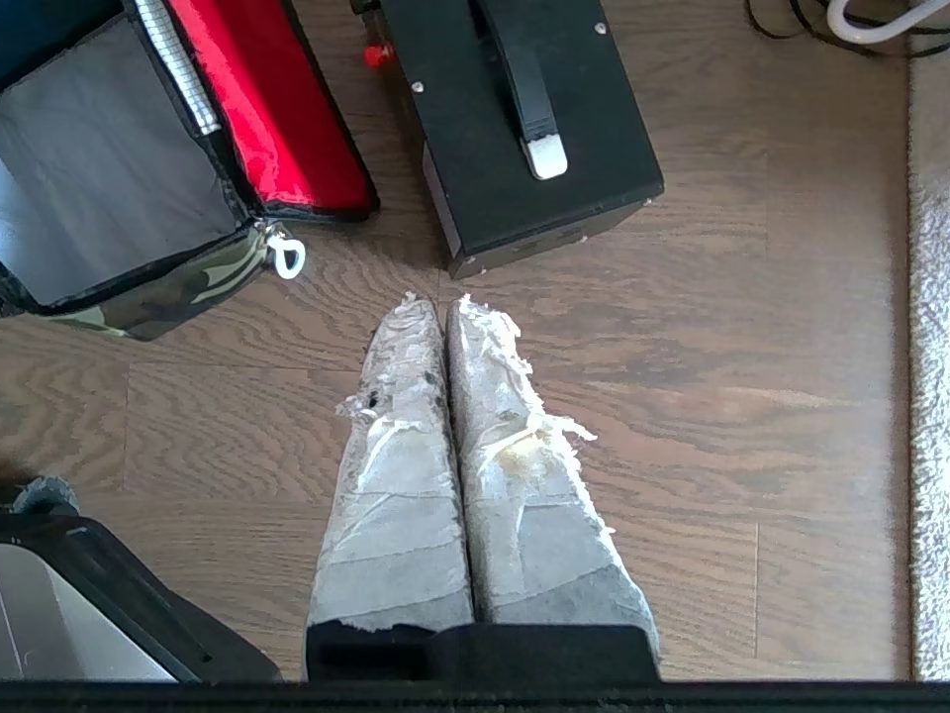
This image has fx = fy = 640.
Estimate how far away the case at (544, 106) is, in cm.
48.1
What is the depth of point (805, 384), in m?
0.61
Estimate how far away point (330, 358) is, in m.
0.62
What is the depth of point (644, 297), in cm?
61.5
